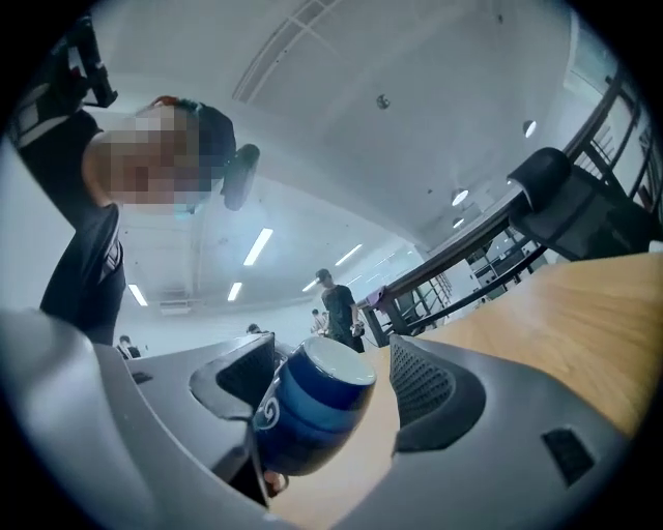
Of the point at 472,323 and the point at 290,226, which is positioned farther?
the point at 290,226

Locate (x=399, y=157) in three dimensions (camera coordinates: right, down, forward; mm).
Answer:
(1444, -2233, 2847)

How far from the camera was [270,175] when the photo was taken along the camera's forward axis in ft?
3.867

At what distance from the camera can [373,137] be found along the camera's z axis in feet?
7.785

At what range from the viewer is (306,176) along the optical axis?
53.22 inches

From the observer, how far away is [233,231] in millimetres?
3145

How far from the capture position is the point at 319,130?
207.7 cm

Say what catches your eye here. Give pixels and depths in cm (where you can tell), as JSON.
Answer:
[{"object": "cup", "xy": [311, 408]}, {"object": "railing", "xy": [448, 258], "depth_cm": 61.1}, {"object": "standing person", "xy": [336, 305]}]

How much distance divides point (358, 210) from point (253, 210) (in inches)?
89.50

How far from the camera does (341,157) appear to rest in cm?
259.0

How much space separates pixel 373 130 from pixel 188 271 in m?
5.339

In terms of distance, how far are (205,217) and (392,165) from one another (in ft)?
13.227

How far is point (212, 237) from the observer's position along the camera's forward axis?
2.969 m

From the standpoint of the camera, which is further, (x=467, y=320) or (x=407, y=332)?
(x=407, y=332)

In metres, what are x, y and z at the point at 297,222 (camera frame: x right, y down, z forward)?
(-0.862, -0.996, 3.816)

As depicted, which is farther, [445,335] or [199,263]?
[199,263]

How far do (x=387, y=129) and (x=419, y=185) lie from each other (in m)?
1.938

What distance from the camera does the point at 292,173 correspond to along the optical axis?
1.262 metres
